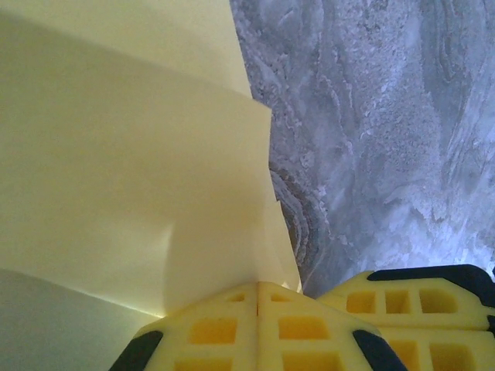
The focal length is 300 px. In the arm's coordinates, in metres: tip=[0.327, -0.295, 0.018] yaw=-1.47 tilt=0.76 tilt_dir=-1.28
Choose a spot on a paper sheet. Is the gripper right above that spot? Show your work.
Paper sheet: pixel (136, 202)
Spot straight below the gripper: (251, 296)
Error right in the image ~ -0.031 m
Error up in the image ~ 0.039 m
Image right, in the arm's axes = (cos(yaw), sin(yaw)) = (cos(-1.47), sin(-1.47)) = (0.101, -0.995)
Image up, in the arm's axes = (-sin(yaw), cos(yaw)) = (0.995, 0.101)
Move = error right * image right + error up * image up = -0.031 * (0.101, -0.995) + 0.039 * (0.995, 0.101) = (0.036, 0.035) m
Target = tip + move = (0.327, -0.295) + (0.036, 0.035) = (0.363, -0.260) m
Distance to move = sqrt(0.036**2 + 0.035**2) = 0.050 m
Lined up (within 0.02 m)? 0.050 >= 0.02, so no
